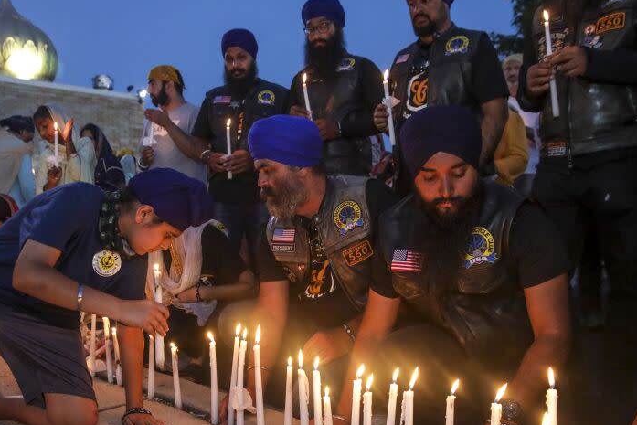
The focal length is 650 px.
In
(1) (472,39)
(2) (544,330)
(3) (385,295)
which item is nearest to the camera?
(2) (544,330)

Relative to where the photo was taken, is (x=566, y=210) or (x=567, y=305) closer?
(x=567, y=305)

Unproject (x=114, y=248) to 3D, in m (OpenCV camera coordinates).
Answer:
(-0.99, 0.17, 3.16)

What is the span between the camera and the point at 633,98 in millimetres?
3305

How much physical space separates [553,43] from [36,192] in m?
5.71

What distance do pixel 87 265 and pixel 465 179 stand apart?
5.99 ft

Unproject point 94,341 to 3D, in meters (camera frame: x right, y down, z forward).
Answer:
(-1.40, 0.80, 4.07)

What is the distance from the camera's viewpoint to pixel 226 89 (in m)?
5.27

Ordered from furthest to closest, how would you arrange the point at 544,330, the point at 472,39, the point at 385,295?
the point at 472,39 → the point at 385,295 → the point at 544,330

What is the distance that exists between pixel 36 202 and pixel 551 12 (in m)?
2.87

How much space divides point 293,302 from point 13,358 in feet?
4.91

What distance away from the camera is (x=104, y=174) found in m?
7.47

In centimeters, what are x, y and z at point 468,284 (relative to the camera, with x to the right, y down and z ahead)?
(65, 31, 280)

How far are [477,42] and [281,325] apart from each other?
6.49ft

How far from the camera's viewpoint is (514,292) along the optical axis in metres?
2.84

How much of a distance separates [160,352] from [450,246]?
1.85 m

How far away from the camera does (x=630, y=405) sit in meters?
3.22

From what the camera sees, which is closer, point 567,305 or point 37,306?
point 567,305

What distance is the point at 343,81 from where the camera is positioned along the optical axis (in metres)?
4.57

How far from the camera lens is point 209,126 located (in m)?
5.27

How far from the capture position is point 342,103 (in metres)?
4.54

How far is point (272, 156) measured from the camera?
140 inches
